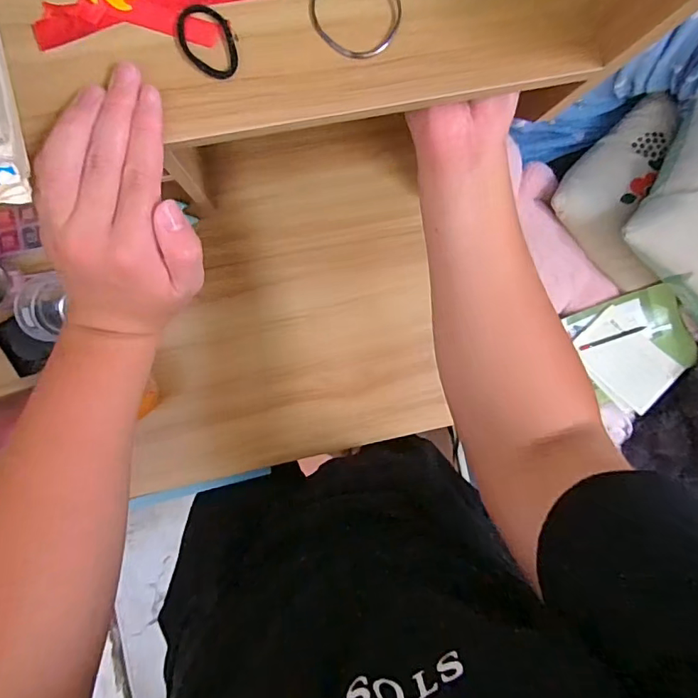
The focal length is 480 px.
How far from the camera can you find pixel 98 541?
0.304m

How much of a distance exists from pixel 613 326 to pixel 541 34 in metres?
0.833

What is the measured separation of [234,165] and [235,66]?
368mm

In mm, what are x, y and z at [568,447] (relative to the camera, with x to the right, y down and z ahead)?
(143, 62, 333)

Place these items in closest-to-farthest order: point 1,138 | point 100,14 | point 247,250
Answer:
1. point 1,138
2. point 100,14
3. point 247,250

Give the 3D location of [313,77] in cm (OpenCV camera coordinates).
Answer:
(-2.3, -17.7, 29.4)

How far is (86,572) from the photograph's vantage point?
0.294 metres

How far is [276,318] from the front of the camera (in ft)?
2.289

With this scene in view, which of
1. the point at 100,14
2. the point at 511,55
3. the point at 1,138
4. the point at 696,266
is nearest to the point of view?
the point at 1,138

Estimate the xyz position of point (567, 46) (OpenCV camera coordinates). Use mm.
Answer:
(144, -202, 305)

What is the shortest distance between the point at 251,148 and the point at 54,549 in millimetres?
526

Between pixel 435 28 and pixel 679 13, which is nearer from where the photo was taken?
pixel 679 13

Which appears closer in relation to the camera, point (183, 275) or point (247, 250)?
point (183, 275)

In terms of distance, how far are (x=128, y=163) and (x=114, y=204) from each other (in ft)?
0.086

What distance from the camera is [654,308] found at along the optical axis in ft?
3.267

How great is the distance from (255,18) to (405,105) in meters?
0.111

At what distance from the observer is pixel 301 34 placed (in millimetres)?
286

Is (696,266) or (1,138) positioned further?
(696,266)

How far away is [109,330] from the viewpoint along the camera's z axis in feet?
1.043

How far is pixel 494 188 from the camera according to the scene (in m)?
0.351

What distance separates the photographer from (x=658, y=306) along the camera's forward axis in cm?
99.4

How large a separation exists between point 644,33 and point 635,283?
0.806 meters

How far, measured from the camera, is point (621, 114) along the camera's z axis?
3.168ft
